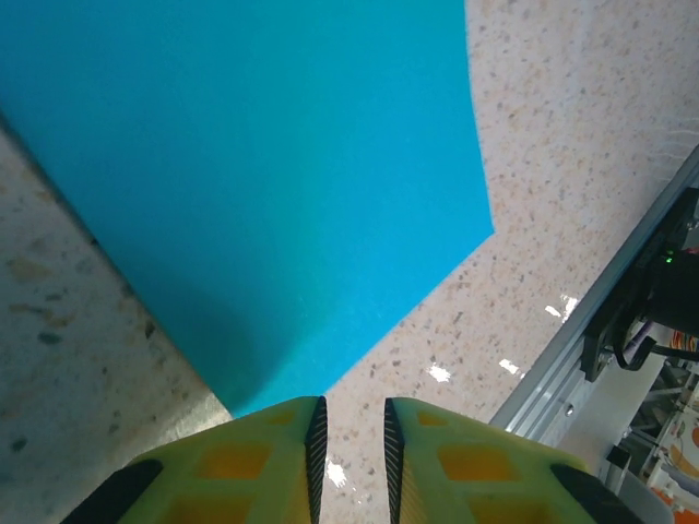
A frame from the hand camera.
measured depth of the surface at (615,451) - 72.4 centimeters.
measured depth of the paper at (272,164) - 8.4 centimeters.
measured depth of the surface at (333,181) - 9.6 centimeters.
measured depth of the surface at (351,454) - 14.1 centimeters.
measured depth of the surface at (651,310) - 33.7 centimeters.
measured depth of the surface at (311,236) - 9.7 centimeters.
